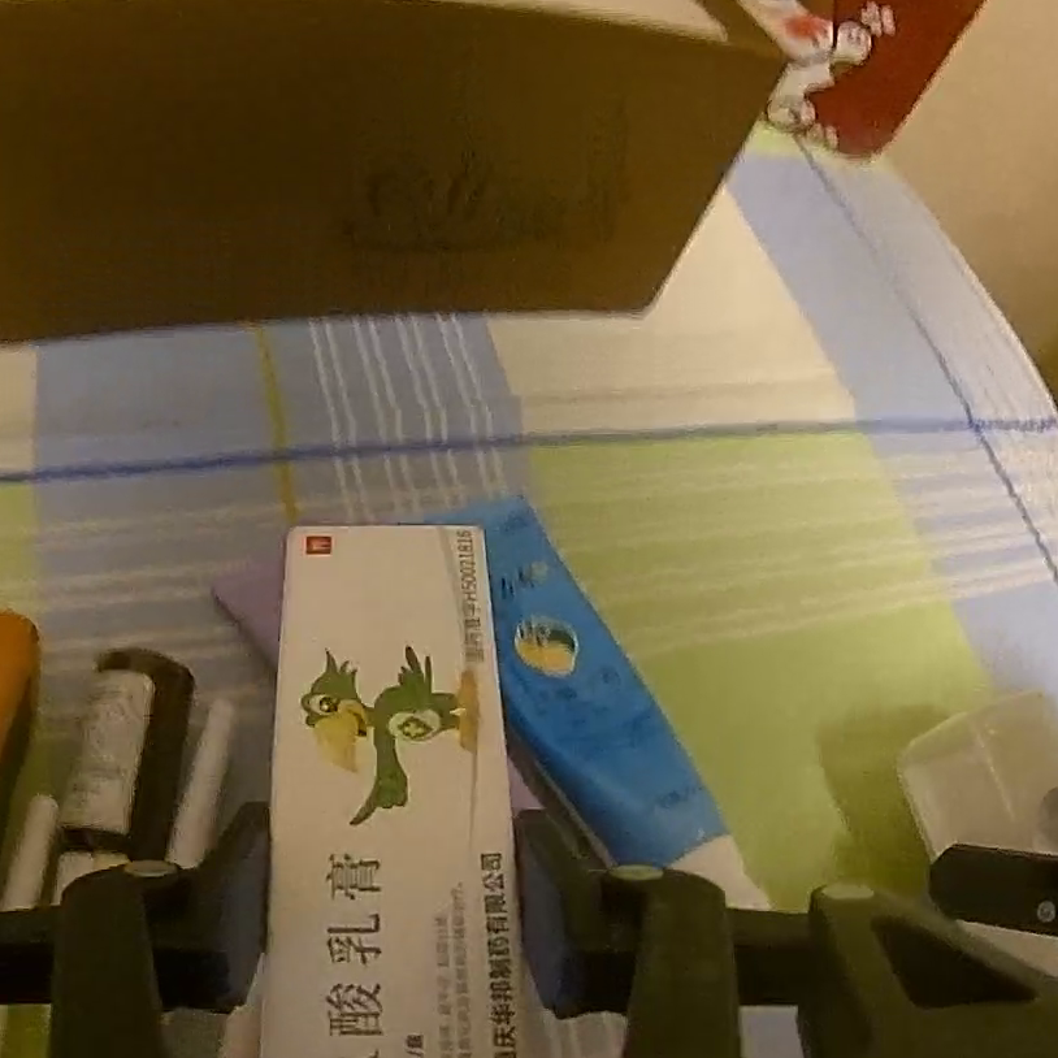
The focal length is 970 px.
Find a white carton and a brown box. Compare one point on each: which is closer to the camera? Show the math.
White carton: pixel (391, 932), depth: about 13.5 cm
Brown box: pixel (8, 57), depth: about 18.3 cm
Depths: 13.5 < 18.3
Closer: white carton
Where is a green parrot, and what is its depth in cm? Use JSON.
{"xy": [412, 709], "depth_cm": 15.7}
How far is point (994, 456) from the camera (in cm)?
35.6
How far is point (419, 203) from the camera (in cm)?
26.4
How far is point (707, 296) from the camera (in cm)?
35.6
